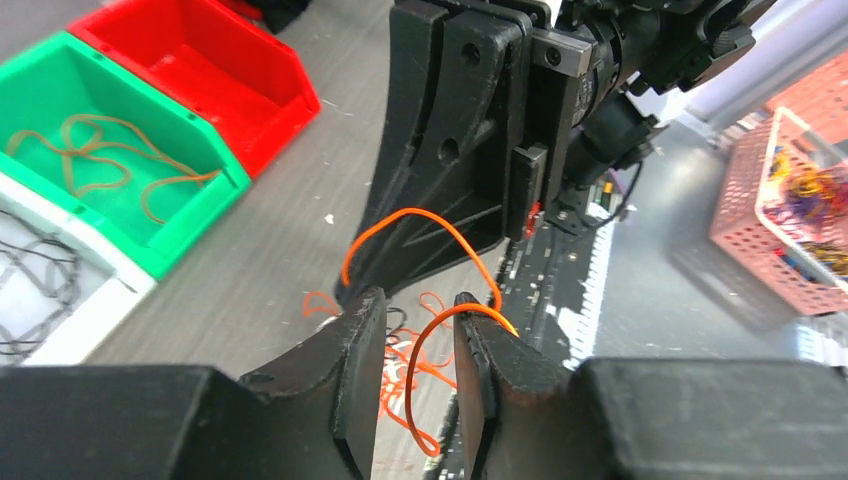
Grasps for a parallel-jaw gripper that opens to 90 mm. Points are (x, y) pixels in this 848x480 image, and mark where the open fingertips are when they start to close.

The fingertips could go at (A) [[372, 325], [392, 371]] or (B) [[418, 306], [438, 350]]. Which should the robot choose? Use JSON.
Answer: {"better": "B", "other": "misses"}

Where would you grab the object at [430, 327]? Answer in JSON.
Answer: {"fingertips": [[390, 315], [461, 404]]}

